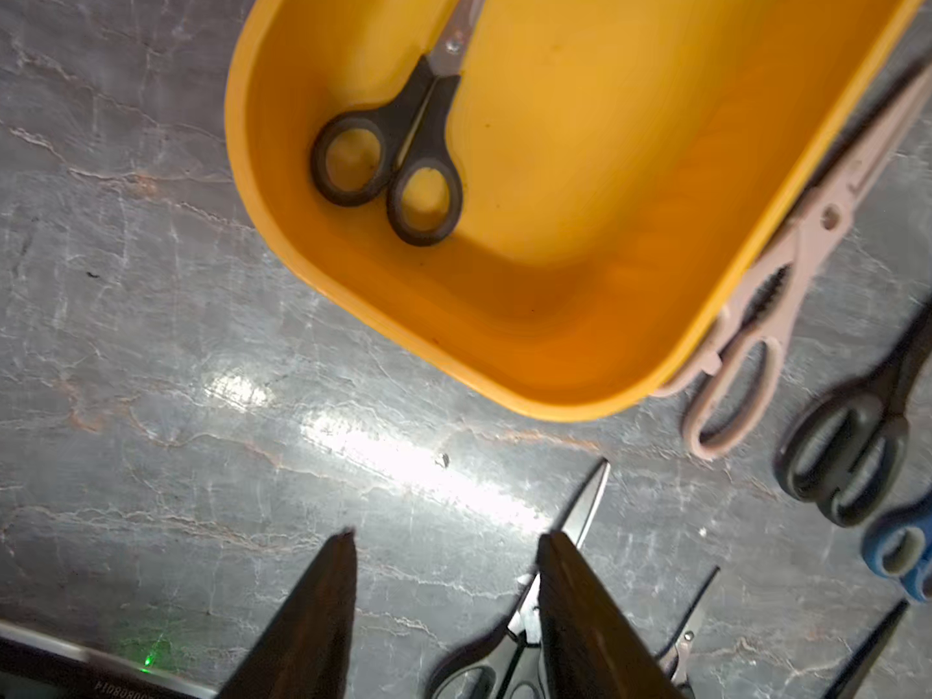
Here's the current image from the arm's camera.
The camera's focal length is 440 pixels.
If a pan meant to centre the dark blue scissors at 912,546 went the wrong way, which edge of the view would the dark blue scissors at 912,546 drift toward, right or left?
right
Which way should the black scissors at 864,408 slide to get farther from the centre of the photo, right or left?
right
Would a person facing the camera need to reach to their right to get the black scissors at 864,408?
no
